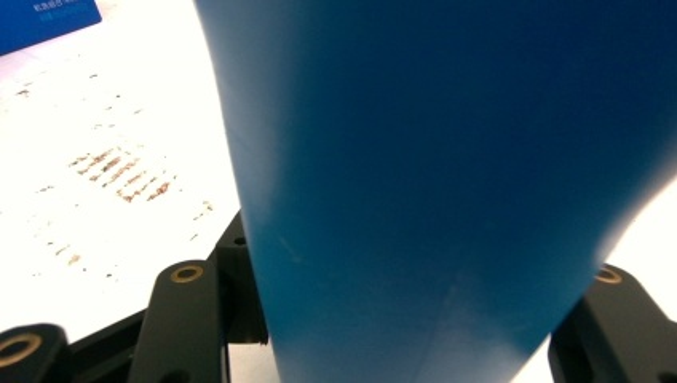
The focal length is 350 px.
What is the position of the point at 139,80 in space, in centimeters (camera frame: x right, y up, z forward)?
(-17.0, 9.5, 29.5)

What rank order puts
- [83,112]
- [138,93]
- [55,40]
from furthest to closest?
[55,40] → [138,93] → [83,112]

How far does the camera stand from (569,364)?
67mm

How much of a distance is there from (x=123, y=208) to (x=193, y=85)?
0.139 metres

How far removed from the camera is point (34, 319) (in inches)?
5.92

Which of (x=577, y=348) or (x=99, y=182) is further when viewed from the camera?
(x=99, y=182)

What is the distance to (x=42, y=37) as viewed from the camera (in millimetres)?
340

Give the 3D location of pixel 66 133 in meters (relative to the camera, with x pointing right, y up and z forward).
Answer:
(-0.191, 0.041, 0.241)

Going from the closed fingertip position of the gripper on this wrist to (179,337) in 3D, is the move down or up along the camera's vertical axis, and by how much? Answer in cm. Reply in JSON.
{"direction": "down", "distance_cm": 1.8}

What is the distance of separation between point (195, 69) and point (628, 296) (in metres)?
0.333

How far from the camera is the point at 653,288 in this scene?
16.9 centimetres

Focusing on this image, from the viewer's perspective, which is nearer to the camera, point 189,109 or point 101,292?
point 101,292

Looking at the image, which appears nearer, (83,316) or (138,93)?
(83,316)

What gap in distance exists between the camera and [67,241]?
7.03 inches

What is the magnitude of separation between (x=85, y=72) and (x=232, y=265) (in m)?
0.319

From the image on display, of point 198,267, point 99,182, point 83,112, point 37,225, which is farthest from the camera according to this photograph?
point 83,112

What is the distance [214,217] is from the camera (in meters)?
0.193

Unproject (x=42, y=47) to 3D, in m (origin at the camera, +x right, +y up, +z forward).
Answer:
(-0.287, 0.140, 0.335)

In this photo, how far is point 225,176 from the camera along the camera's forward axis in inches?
8.52

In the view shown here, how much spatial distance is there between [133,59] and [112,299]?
25.3cm

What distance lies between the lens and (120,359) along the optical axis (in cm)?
6.9

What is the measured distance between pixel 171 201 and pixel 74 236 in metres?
0.050

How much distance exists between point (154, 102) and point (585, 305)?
29.5 cm

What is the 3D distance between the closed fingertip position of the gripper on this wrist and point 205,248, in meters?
0.104

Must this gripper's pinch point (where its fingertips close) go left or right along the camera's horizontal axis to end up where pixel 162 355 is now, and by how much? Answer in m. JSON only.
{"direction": "left", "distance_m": 0.037}

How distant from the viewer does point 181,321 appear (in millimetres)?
62

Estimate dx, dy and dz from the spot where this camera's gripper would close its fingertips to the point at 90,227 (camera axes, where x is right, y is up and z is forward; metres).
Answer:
(-0.142, -0.013, 0.073)
